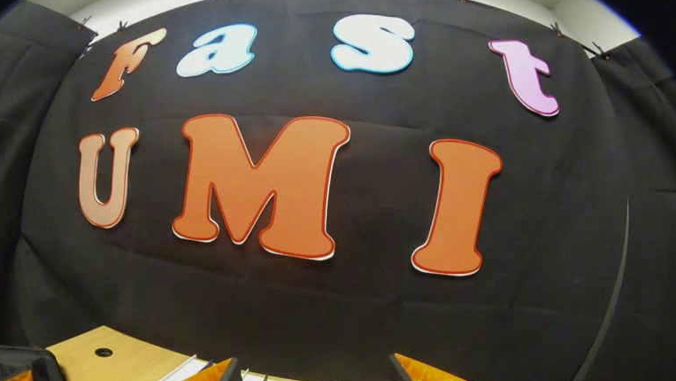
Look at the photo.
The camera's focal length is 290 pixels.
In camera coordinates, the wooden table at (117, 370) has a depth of 38.4cm.
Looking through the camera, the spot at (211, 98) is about 56.5cm away.
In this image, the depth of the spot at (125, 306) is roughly 55.4cm.
